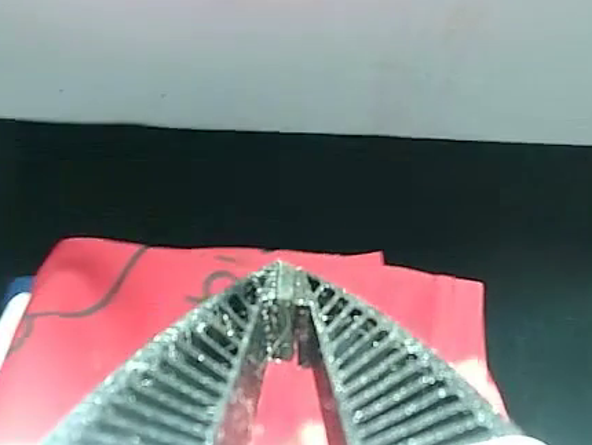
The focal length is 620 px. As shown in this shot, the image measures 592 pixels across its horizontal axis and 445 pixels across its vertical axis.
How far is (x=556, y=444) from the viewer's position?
0.296 meters

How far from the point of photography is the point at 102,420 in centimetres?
9.1

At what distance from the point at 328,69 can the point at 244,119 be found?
58mm

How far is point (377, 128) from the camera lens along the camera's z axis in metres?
0.375

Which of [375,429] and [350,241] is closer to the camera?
[375,429]

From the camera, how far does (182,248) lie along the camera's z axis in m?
0.307

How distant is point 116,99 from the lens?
1.093 ft

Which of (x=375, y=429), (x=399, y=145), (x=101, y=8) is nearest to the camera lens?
(x=375, y=429)

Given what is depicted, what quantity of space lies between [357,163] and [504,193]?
0.093 metres

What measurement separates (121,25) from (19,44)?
1.97 inches

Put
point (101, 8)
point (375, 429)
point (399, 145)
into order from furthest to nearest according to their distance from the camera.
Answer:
1. point (399, 145)
2. point (101, 8)
3. point (375, 429)

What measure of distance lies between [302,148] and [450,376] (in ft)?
0.881

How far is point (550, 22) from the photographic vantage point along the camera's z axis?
31.5cm

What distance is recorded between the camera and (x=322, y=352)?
0.338ft

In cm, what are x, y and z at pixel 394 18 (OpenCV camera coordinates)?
(4.9, -10.1, 30.1)

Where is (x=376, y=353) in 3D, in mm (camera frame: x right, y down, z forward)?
(13, 21, 101)

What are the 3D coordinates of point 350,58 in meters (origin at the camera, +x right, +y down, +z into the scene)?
(0.029, -0.087, 0.322)

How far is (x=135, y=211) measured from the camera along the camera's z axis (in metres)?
0.311

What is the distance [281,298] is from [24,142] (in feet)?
0.795

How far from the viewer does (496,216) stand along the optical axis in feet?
1.177

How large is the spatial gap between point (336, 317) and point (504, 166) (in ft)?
0.989

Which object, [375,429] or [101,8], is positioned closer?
[375,429]

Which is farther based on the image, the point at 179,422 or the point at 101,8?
the point at 101,8
